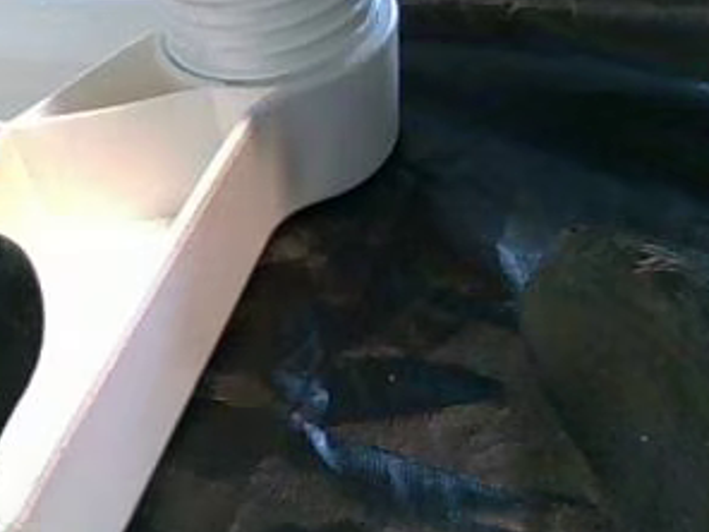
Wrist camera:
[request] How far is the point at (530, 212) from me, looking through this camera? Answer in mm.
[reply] roughly 215 mm
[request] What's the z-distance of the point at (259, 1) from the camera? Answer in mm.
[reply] roughly 183 mm
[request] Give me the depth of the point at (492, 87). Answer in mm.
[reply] roughly 244 mm
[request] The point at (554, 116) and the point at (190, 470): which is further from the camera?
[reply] the point at (554, 116)
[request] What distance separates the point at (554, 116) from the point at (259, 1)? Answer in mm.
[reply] roughly 84 mm
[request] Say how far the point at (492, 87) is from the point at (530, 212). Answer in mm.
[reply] roughly 43 mm
